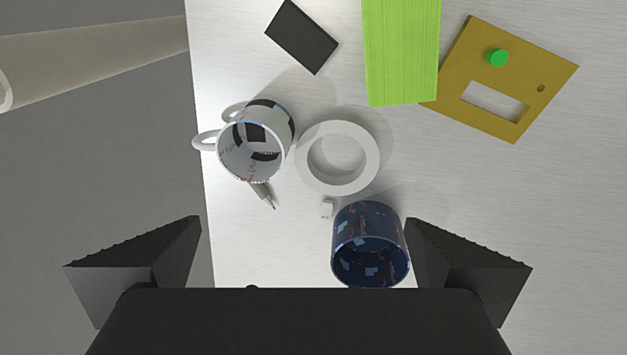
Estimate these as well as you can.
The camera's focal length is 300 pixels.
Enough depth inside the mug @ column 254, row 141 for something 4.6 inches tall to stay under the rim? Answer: No.
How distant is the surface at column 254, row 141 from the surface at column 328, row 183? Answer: Approximately 4.5 inches.
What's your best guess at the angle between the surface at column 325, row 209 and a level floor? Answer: Approximately 1 deg.
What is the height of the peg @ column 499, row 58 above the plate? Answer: Approximately 0.5 inches.
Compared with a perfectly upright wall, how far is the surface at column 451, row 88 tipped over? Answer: Approximately 90 deg.
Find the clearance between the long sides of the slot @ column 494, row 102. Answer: Approximately 0.9 inches.
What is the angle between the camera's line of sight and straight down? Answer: Approximately 32 deg.
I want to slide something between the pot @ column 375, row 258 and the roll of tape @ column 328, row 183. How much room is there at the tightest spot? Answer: Approximately 1.2 inches.
